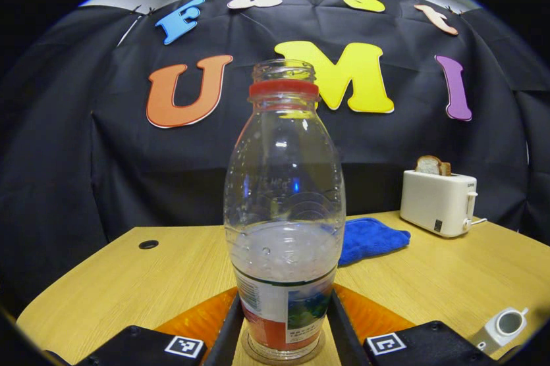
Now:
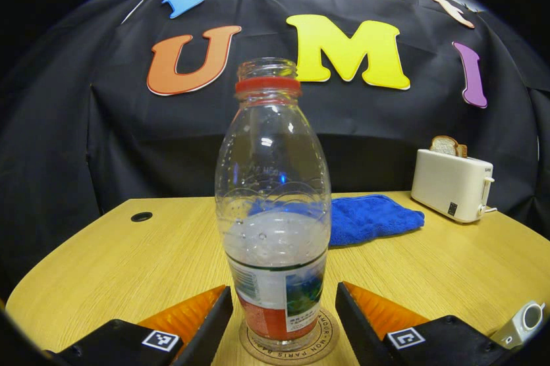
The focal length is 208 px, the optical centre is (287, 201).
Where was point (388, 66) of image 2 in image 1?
[372, 90]
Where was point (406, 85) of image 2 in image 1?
[390, 108]
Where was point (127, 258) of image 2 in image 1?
[139, 281]
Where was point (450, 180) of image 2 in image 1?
[434, 198]
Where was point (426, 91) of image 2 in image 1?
[410, 112]
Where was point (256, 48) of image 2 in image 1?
[247, 81]
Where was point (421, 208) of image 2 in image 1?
[408, 227]
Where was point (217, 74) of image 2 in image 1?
[212, 107]
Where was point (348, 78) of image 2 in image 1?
[334, 107]
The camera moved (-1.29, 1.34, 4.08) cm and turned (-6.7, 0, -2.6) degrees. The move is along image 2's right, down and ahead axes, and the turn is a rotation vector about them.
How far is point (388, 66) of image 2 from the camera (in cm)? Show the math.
In image 1: (372, 90)
Lens distortion: too large to triangulate
Depth ≈ 39.7 cm
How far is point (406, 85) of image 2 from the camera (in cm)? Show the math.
In image 1: (390, 108)
Lens distortion: too large to triangulate
Depth ≈ 41.4 cm
